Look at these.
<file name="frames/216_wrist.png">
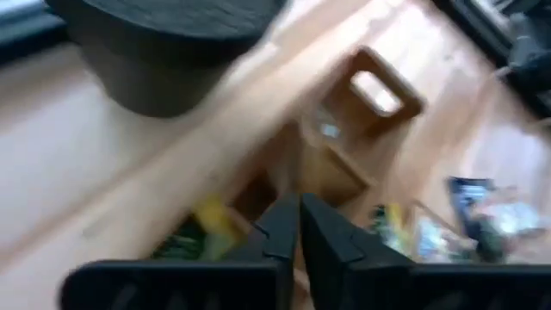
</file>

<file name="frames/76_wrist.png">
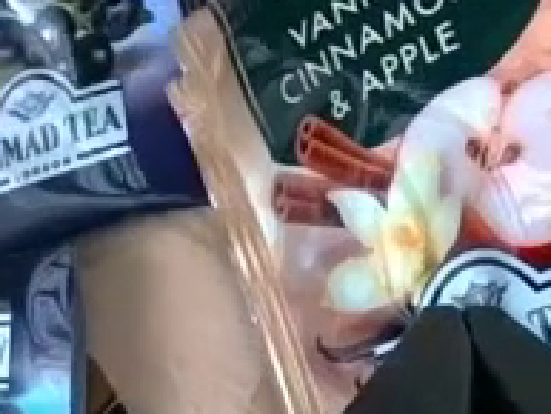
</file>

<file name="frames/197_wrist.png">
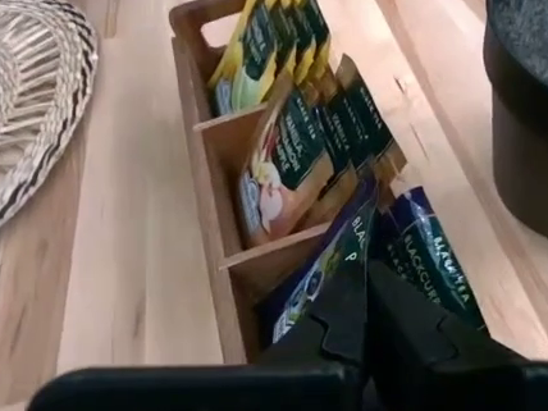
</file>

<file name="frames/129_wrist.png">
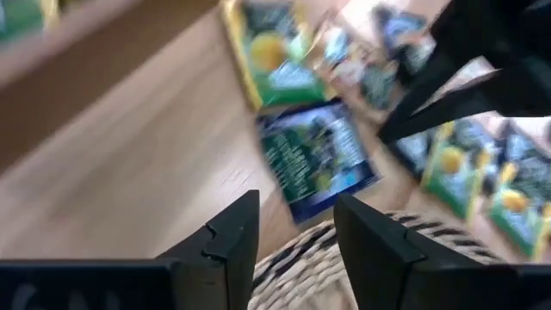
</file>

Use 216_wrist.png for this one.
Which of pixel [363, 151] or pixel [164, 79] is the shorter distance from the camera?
Of pixel [164, 79] and pixel [363, 151], the one nearer the lens is pixel [164, 79].

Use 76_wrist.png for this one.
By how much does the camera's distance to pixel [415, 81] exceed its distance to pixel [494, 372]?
Subtracting the depth of pixel [494, 372] from that of pixel [415, 81] gives 35 millimeters.

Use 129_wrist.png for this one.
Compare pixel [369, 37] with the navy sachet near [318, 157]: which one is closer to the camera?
In the comparison between pixel [369, 37] and the navy sachet near [318, 157], the closer to the camera is the navy sachet near [318, 157].

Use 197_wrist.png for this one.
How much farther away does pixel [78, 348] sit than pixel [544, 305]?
Taking pixel [544, 305] as the reference, pixel [78, 348] is farther away by 48 millimeters.

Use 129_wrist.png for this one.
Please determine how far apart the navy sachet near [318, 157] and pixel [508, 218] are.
A string stretched from the navy sachet near [318, 157] to pixel [508, 218] would measure 200 millimeters.

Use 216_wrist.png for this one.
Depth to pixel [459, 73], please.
The estimated depth of pixel [459, 73] from the camera is 388 millimeters.

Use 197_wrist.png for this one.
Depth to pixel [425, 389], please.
The depth of pixel [425, 389] is 57 millimeters.

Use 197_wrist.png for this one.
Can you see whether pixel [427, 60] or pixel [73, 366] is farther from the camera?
Between pixel [73, 366] and pixel [427, 60], the one that lies farther from the camera is pixel [427, 60].

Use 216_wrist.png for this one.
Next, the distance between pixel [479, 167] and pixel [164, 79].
The 3D distance between pixel [479, 167] and pixel [164, 79] comes to 353 millimeters.

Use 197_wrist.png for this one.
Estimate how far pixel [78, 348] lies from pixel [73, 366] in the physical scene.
Measured point to point, pixel [73, 366] and pixel [78, 348] are 8 millimeters apart.

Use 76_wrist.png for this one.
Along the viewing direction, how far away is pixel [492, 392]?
The camera depth at pixel [492, 392] is 83 millimeters.

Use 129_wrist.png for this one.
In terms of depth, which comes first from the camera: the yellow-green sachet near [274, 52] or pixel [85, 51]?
Comparing the yellow-green sachet near [274, 52] and pixel [85, 51], the smaller distance from the camera belongs to pixel [85, 51].

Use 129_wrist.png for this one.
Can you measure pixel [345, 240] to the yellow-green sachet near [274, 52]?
Going straight from pixel [345, 240] to the yellow-green sachet near [274, 52] covers 130 millimeters.

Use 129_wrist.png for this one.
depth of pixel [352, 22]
The camera is separated from pixel [352, 22] by 233 millimeters.

